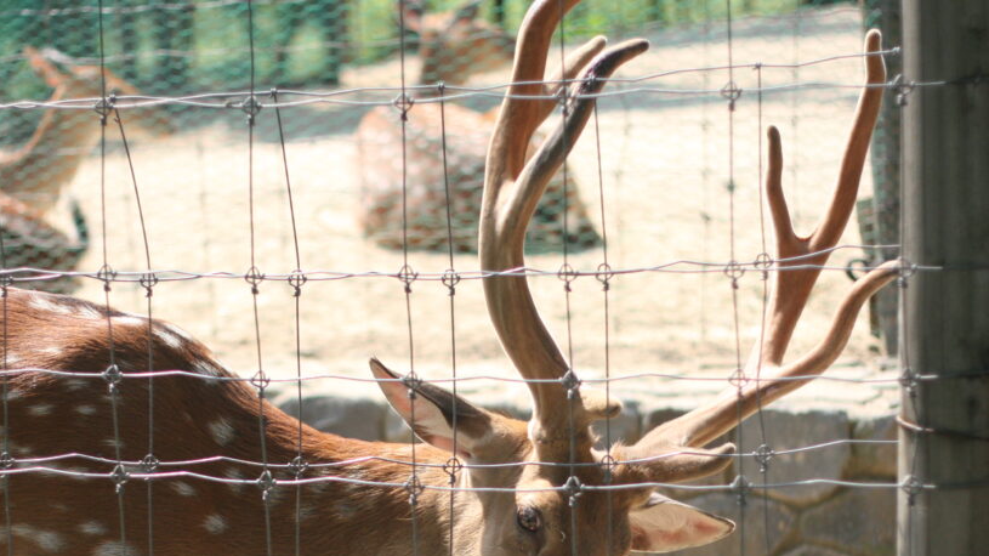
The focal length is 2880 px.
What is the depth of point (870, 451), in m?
10.531
